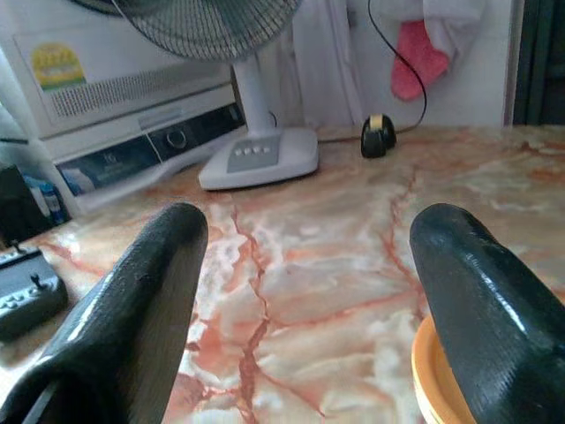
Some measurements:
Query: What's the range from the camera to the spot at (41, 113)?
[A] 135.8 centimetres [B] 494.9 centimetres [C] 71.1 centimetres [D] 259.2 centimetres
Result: [C] 71.1 centimetres
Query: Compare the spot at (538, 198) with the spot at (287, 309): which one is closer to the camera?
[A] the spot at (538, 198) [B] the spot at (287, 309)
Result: [B] the spot at (287, 309)
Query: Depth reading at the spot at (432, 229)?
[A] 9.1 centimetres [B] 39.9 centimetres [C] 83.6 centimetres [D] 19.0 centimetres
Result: [A] 9.1 centimetres
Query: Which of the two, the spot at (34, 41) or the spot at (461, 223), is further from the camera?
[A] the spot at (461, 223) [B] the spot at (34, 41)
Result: [B] the spot at (34, 41)
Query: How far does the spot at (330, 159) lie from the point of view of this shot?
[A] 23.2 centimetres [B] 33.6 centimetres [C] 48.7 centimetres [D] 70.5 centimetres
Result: [D] 70.5 centimetres
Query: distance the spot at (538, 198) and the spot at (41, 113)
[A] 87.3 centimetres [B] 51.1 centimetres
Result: [A] 87.3 centimetres
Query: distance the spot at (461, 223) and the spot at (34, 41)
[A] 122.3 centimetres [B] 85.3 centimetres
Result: [B] 85.3 centimetres
